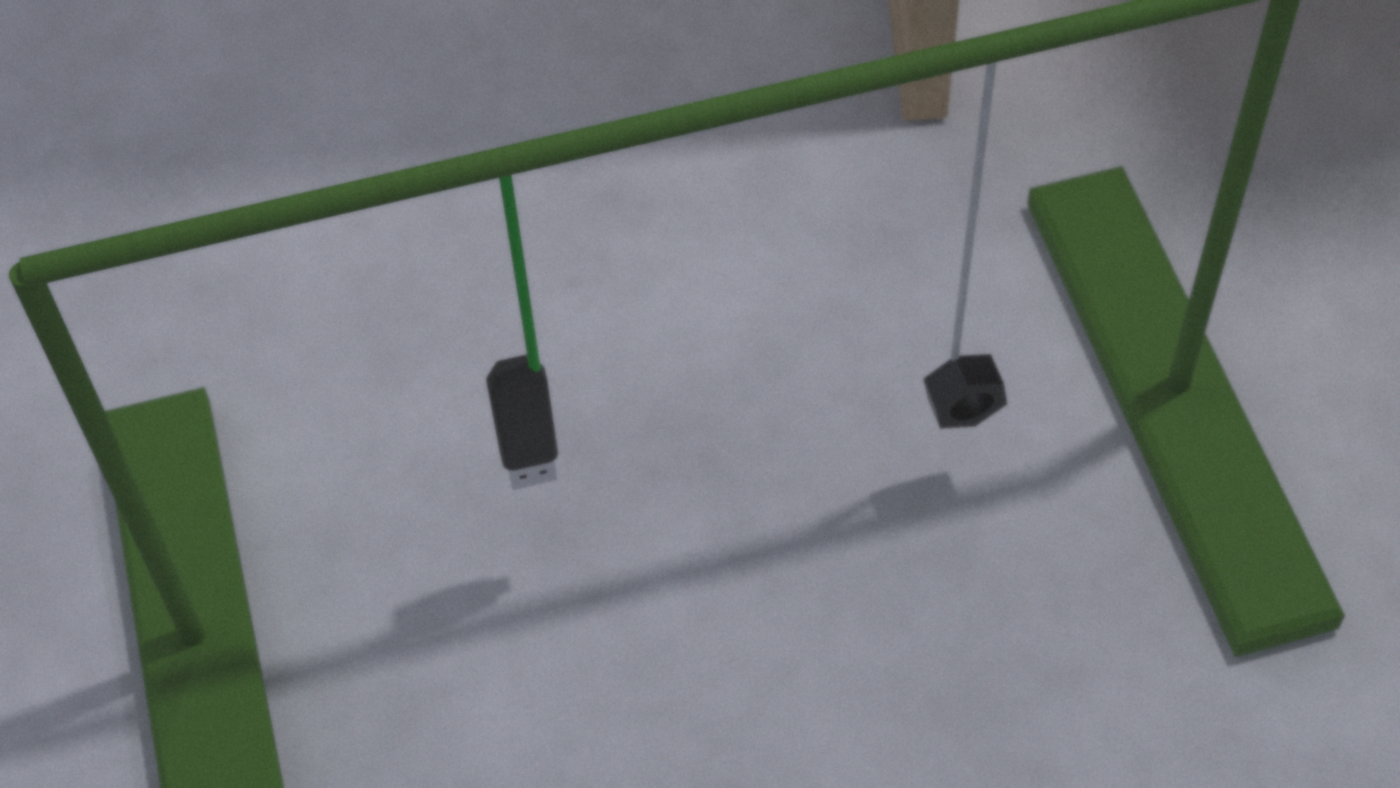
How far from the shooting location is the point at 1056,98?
2.333ft

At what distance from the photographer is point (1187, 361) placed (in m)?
0.621

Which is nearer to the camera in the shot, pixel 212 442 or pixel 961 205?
pixel 212 442

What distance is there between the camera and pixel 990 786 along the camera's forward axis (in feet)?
1.917

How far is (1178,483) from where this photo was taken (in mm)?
619

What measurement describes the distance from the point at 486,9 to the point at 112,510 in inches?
8.34

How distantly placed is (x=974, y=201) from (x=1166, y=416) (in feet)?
0.419

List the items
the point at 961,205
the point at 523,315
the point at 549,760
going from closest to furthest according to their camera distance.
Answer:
the point at 523,315 → the point at 549,760 → the point at 961,205

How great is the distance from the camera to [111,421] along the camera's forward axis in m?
0.639

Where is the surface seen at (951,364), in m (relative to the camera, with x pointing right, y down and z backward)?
(0.066, -0.008, -0.591)

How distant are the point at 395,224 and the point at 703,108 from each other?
0.231 m

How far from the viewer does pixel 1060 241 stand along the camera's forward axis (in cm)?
66.6

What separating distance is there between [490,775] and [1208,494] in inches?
8.24

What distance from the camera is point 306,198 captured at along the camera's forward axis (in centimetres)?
46.9

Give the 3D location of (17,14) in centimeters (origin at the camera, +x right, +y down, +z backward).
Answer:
(-22.5, -12.5, -74.2)

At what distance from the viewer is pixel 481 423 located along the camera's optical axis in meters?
0.650

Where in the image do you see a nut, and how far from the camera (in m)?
[965, 391], 0.588 m

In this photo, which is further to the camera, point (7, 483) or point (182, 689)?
point (7, 483)
